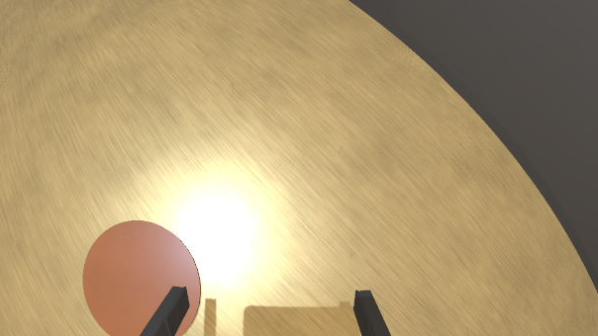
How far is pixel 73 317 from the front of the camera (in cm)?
14.7

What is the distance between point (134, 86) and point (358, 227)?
22.8cm

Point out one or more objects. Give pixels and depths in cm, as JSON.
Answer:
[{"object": "coaster", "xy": [137, 278], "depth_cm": 16.7}]

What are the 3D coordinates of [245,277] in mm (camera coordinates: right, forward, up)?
(-37, 185, -75)

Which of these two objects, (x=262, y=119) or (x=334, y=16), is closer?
(x=262, y=119)

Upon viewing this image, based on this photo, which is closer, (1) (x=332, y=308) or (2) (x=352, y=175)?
(1) (x=332, y=308)

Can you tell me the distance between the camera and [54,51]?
223mm

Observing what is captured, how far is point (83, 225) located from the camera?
174mm

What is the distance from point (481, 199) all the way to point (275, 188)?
7.87 inches

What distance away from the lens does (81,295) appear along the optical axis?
0.15 metres

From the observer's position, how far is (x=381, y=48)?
0.29 m

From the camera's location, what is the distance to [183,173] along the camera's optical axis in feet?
0.67

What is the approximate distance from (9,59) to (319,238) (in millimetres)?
420

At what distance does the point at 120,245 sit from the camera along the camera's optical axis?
172mm

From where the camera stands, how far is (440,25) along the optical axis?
1.270 feet

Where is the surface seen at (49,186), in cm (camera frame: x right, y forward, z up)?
(-20.8, 17.7, -1.5)

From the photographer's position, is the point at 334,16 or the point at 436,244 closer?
the point at 436,244

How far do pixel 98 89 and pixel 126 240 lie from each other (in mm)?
147
